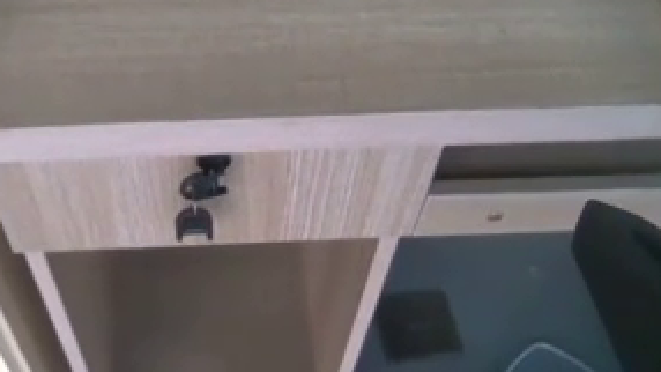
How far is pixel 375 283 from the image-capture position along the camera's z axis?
2.212 ft

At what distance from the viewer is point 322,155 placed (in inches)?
19.56

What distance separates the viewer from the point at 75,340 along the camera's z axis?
68.8 cm

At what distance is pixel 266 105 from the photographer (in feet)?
1.470

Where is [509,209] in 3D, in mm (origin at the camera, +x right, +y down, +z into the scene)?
(125, 19, 579)

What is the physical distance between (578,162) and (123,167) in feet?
1.063

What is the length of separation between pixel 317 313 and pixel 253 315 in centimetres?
11.7

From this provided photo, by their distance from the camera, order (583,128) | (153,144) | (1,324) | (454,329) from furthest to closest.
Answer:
(454,329)
(1,324)
(583,128)
(153,144)

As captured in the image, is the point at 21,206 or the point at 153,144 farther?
the point at 21,206

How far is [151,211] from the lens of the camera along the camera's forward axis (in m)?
0.511

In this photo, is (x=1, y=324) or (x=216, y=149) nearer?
(x=216, y=149)

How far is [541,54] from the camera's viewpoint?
502 mm

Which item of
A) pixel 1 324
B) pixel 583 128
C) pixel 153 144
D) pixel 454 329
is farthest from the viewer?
pixel 454 329

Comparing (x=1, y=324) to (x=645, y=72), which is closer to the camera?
(x=645, y=72)

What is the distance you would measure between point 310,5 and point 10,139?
0.674 ft

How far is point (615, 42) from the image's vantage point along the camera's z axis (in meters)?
0.517

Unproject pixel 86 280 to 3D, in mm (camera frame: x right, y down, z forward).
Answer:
(-257, 101, 789)

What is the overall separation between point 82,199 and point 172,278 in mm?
587

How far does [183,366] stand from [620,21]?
0.674 m

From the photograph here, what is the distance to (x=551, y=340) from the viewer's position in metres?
1.209

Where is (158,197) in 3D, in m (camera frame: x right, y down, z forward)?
(-0.112, 0.009, 0.500)

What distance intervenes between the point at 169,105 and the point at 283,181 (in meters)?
0.102

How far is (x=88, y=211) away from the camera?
1.652ft
